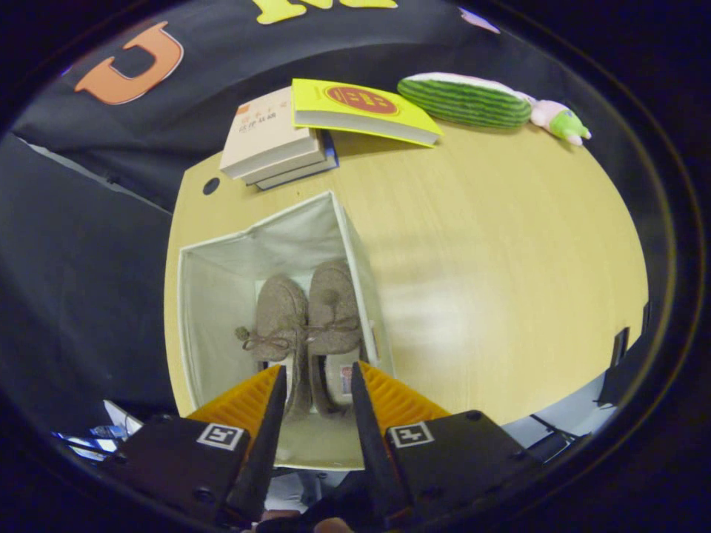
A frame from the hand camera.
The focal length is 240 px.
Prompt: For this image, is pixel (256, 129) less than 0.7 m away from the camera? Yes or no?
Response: Yes

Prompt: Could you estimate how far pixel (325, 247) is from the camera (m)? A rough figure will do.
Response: 0.28 m

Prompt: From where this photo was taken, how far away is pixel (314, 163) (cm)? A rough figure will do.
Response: 38 cm

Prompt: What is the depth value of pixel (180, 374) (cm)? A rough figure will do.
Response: 34 cm

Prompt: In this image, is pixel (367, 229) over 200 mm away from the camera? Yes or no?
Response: Yes

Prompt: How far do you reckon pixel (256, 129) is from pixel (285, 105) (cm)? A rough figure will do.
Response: 9 cm

